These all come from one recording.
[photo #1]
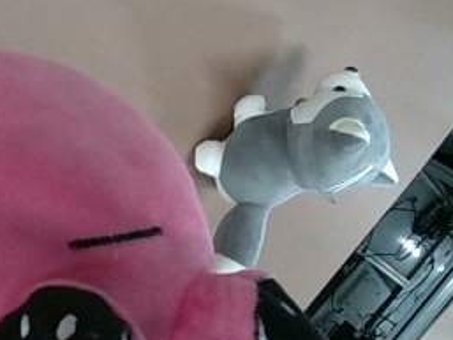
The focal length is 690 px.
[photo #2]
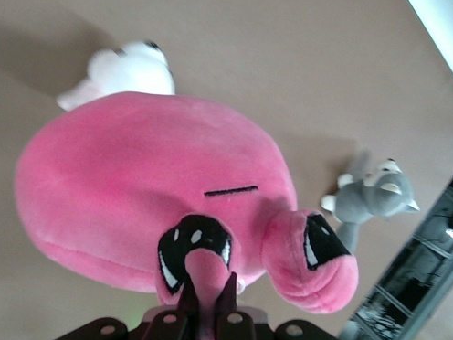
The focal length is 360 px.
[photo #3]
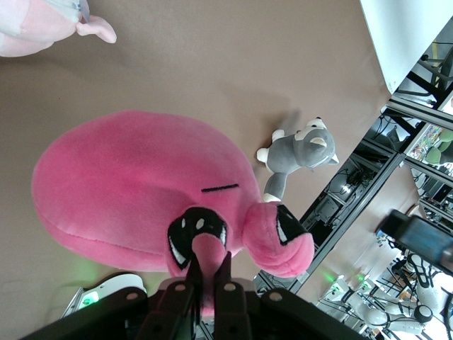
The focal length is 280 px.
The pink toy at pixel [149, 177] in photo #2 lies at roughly 18.8 cm from the camera.
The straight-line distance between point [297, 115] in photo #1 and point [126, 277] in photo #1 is 55.1 cm.
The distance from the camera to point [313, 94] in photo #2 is 74.3 cm.
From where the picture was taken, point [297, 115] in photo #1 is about 72.6 cm away.
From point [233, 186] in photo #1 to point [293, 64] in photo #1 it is 16.2 cm.
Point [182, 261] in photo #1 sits 20.2 cm from the camera.
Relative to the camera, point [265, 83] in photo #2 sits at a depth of 67.8 cm.
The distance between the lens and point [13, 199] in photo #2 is 54.9 cm.
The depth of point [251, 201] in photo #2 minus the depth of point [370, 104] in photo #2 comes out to -64.3 cm.
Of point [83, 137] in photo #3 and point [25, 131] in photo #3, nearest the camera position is point [83, 137] in photo #3.
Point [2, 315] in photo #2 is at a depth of 61.3 cm.
